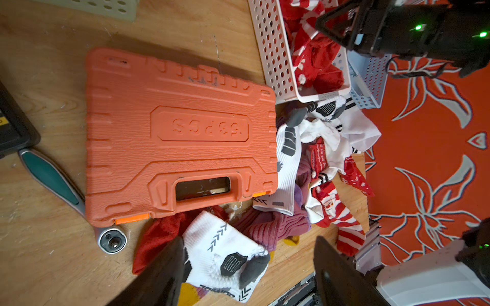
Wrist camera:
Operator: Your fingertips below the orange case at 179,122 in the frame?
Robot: Yes.
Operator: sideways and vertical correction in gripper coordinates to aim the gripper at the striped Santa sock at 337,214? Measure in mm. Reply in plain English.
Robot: To center the striped Santa sock at 337,214 on the tool axis, the gripper moves 234 millimetres right and 258 millimetres down.
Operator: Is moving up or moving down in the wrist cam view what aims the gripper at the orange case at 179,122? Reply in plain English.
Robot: Shift up, then it points at the orange case at 179,122.
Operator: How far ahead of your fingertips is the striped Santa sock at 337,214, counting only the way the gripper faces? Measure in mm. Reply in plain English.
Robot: About 264 millimetres along the axis.
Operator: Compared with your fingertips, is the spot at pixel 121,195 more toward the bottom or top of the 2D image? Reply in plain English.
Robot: The spot at pixel 121,195 is nearer the top of the 2D image than the fingertips.
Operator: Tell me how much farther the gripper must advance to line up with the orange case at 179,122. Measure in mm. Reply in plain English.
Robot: The orange case at 179,122: 152 millimetres.
